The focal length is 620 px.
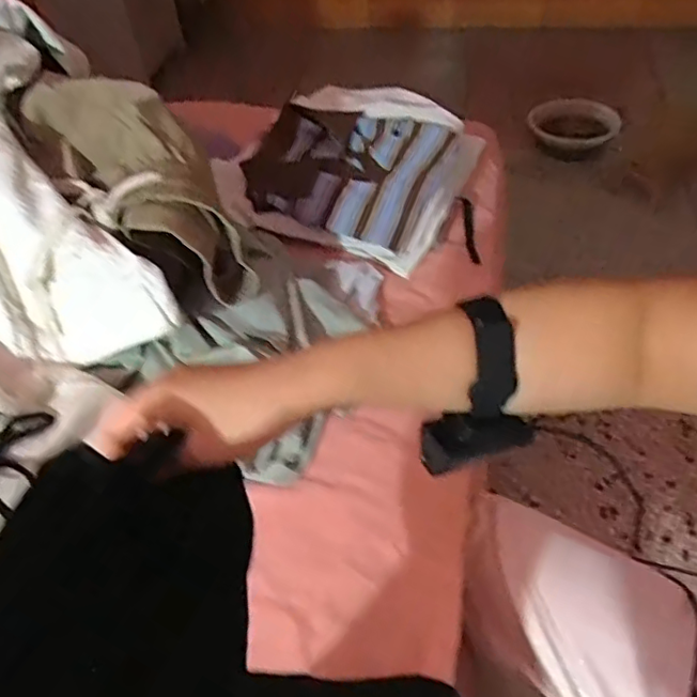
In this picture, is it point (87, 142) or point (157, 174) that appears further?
point (87, 142)

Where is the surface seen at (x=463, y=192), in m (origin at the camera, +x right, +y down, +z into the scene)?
(0.165, -0.224, 0.895)

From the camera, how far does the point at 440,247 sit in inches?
33.45

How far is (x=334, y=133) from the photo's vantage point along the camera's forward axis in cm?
87.7

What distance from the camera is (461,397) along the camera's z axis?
36.1 cm

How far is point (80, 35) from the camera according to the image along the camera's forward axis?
2.394 m

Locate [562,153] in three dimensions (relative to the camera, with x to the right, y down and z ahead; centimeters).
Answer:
(55.5, -50.5, 161.1)

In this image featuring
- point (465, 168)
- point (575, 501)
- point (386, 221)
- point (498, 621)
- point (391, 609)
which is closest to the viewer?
point (391, 609)

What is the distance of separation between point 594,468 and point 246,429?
101.1 cm

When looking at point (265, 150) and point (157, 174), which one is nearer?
point (157, 174)

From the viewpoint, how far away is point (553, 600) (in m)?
0.585

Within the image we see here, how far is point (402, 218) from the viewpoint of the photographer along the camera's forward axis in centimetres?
80.1

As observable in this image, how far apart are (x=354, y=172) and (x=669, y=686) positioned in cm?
67.1

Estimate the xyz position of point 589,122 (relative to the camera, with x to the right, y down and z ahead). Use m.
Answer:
(0.592, -0.556, 1.529)

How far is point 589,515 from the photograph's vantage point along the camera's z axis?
45.00 inches

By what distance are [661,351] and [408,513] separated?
1.160 ft

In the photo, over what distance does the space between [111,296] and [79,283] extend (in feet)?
0.115

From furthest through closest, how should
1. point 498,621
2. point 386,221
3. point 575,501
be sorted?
1. point 575,501
2. point 386,221
3. point 498,621

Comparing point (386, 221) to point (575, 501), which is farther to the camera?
point (575, 501)

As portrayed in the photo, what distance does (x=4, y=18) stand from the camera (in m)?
0.719

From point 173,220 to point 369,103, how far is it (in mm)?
452

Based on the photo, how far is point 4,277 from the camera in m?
0.661

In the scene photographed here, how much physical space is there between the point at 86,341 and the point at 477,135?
2.127 ft
